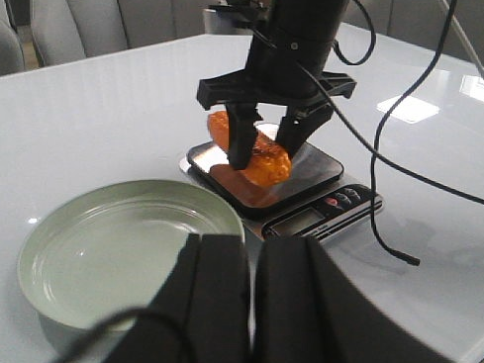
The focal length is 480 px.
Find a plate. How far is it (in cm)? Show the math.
Pixel: (98, 258)
Edges: (32, 304), (203, 189)
Span in pixels = √((203 - 32)² + (304 - 189)²) = 206 px
True span ≈ 19.1 cm
Depth = focal length · true span / span in pixels = 480 · 19.1 / 206 = 44.5 cm
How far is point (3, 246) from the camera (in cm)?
47.3
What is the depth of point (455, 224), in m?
0.517
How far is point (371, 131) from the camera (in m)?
0.689
